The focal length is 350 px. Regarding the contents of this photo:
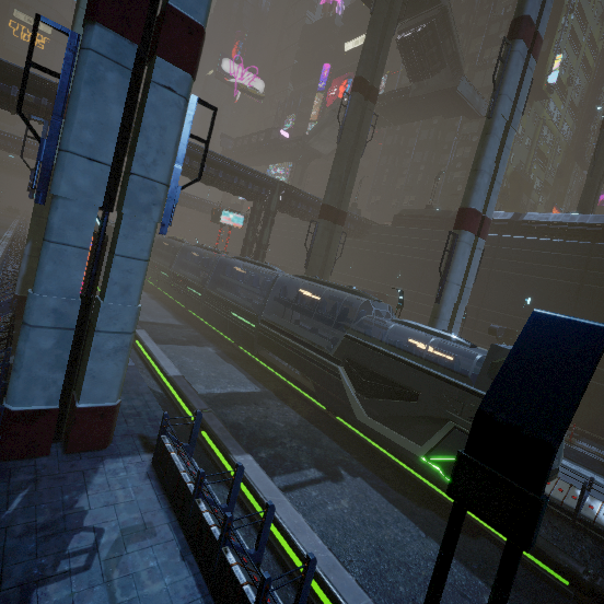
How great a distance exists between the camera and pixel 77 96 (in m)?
6.75

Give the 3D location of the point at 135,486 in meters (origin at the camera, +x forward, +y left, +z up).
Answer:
(7.86, 3.64, -4.01)

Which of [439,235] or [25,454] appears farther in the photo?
[439,235]

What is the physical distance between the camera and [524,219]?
2687cm

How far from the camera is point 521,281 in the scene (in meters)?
26.1

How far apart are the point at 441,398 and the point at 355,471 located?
4174 millimetres

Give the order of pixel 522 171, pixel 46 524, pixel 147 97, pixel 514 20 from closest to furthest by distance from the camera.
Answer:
pixel 46 524 < pixel 147 97 < pixel 514 20 < pixel 522 171

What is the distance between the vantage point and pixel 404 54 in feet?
104

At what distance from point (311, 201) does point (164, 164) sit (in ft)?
84.0

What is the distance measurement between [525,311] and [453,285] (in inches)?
518

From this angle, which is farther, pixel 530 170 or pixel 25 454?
pixel 530 170

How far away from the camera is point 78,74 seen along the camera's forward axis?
6.73m

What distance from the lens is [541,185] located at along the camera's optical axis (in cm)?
4627

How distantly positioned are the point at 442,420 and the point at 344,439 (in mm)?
4836

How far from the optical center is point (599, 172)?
25.6 m

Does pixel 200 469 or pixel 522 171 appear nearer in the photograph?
pixel 200 469

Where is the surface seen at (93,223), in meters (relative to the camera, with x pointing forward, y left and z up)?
(7.43, 4.43, 1.68)

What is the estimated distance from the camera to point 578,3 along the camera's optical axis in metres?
41.7

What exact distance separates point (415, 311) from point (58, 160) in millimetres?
30487

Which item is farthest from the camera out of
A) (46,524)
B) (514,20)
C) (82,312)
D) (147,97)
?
(514,20)

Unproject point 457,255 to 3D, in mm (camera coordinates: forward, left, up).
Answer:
(16533, -7445, 2238)

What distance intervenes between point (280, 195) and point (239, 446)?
947 inches

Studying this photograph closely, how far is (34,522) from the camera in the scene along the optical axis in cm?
641
